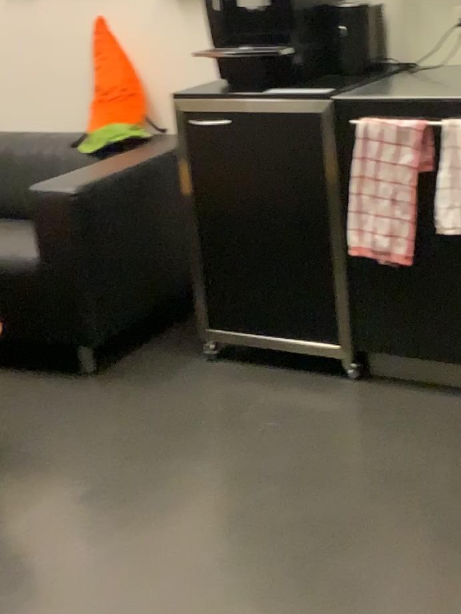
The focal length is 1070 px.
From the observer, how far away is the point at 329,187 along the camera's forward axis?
3.13m

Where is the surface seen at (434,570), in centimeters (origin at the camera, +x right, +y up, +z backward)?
(44, -57, -233)

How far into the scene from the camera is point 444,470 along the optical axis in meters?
2.73

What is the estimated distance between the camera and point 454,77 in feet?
10.8

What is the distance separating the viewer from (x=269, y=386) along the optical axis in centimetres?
337

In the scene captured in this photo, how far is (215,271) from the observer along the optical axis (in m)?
3.53

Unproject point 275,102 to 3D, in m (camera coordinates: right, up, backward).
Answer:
(0.13, 0.61, -3.12)

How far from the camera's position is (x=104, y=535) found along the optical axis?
8.62ft

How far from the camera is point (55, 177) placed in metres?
3.40

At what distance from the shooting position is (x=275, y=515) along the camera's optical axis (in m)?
2.63

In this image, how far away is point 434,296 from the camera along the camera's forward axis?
3.06m
